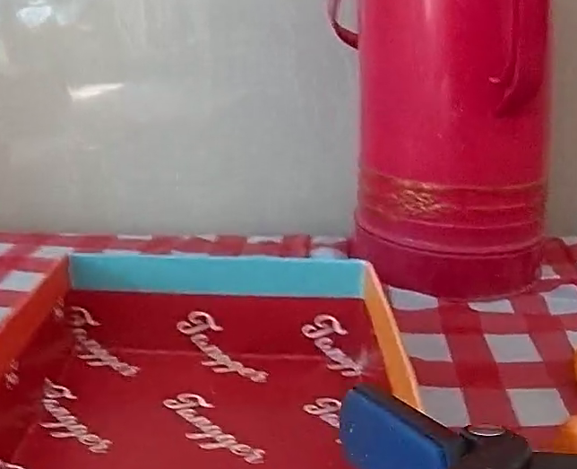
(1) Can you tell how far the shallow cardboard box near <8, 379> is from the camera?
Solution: 26.9 centimetres
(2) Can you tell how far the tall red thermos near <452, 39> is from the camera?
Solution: 40.9 centimetres
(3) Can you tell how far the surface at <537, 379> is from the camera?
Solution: 35.5 centimetres
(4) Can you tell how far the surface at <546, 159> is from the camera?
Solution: 46.3 centimetres
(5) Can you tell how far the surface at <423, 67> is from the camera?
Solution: 42.4 centimetres
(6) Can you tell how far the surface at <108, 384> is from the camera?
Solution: 33.5 centimetres
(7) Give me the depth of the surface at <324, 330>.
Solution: 36.9 centimetres
